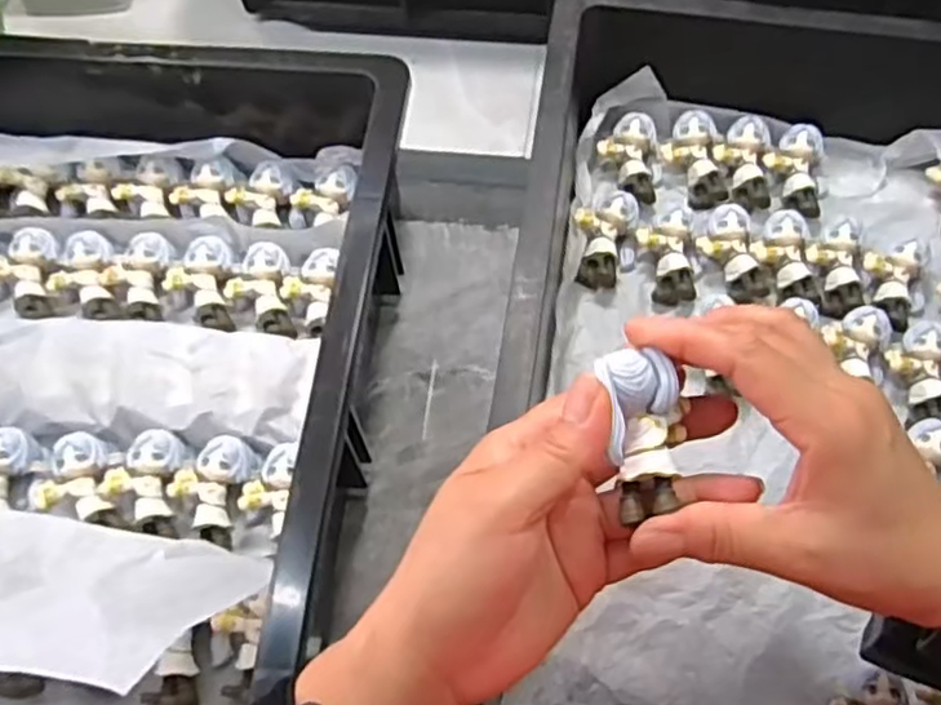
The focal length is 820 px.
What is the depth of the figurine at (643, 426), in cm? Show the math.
Opposite edges: (633, 347), (662, 515)
Physical size ~ 6.0 cm
Apparent size = sqrt((662 - 633)**2 + (515 - 347)**2) = 170 px
Distance from the camera = focal length * physical size / apparent size = 820 * 6.0 / 170 = 28.9 cm
